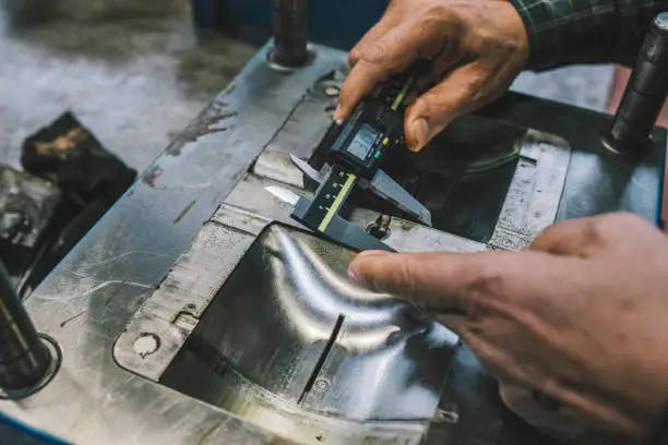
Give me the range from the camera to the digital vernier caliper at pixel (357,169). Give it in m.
0.60 m
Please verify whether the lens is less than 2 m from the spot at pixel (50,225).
yes
